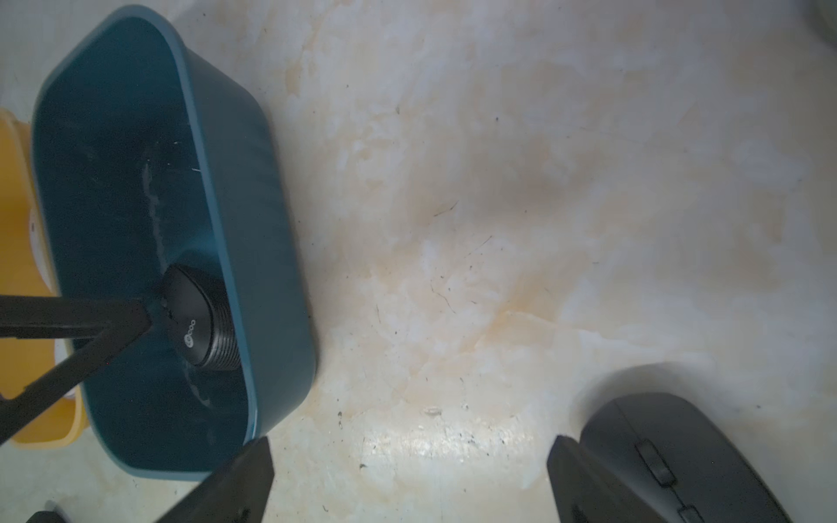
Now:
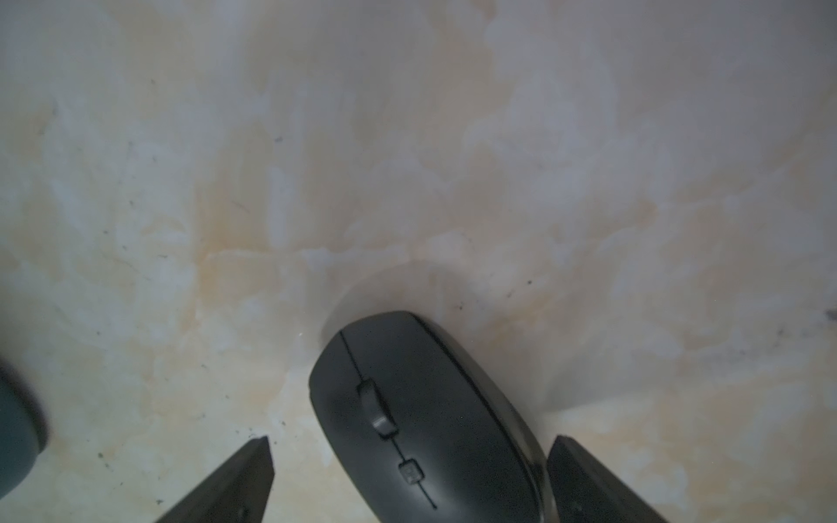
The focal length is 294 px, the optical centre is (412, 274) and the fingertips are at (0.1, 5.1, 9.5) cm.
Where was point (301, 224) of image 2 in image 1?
[588, 313]
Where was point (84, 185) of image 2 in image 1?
[445, 248]
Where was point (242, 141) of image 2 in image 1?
[569, 256]
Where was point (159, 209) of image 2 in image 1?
[488, 275]
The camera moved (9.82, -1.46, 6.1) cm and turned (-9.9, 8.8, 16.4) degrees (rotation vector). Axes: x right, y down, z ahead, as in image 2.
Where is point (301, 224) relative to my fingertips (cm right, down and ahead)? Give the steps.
Same point in image 1: (588, 313)
Lens distortion: small
Corrected for the turn = (588, 313) rotated by (9.9, -8.8, -16.4) degrees = (529, 220)
Shift in x = 529 - 301 = 228 px
Pixels from centre = 529 - 412 = 117 px
Depth = (focal length * move right - pixels from centre * move ahead) / shift = (294 * 9.82 - 117 * 6.1) / 228 = (2887.08 - 713.7) / 228 = 2173.38 / 228 = 9.5 cm
Right of the camera = (x - centre x) * depth / focal length = (301 - 412) * 9.5 / 294 = -3.6 cm
Down from the camera = (y - centre y) * depth / focal length = (224 - 274) * 9.5 / 294 = -1.6 cm
Offset = (right, down, depth) - fingertips = (-3.6, -1.6, 9.5) - (0.1, 5.1, 9.5) = (-3.7, -6.7, 0.0) cm
Between the fingers? no
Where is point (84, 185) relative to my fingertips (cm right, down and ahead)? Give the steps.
Same point in image 1: (445, 248)
Lens distortion: small
Corrected for the turn = (445, 248) rotated by (9.9, -8.8, -16.4) degrees = (384, 194)
Shift in x = 384 - 84 = 300 px
Pixels from centre = 384 - 412 = -28 px
Depth = (focal length * move right - pixels from centre * move ahead) / shift = (294 * 9.82 - (-28) * 6.1) / 300 = (2887.08 - (-170.8)) / 300 = 3057.88 / 300 = 10.2 cm
Right of the camera: about -11.4 cm
Down from the camera: about -2.9 cm
Offset = (right, down, depth) - fingertips = (-11.4, -2.9, 10.2) - (0.1, 5.1, 9.5) = (-11.5, -8.0, 0.7) cm
Between the fingers? no
